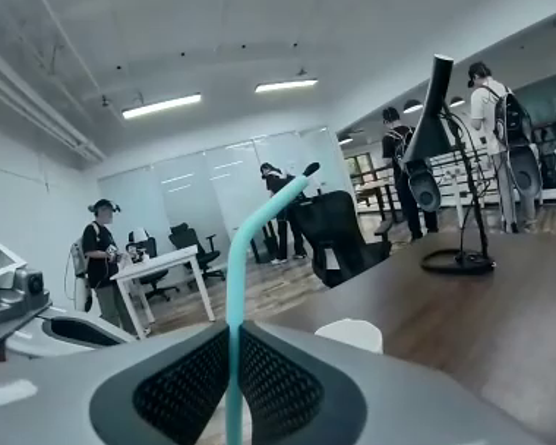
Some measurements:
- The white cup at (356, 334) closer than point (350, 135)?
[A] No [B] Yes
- B
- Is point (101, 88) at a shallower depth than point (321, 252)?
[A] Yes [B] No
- B
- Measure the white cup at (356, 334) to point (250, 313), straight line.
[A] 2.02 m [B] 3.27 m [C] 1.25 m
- A
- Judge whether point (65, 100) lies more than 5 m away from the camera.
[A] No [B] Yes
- A
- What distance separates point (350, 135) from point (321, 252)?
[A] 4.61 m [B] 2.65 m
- A
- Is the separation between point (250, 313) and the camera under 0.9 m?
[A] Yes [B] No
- B
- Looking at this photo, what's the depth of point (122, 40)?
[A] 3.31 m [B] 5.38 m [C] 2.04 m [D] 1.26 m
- C
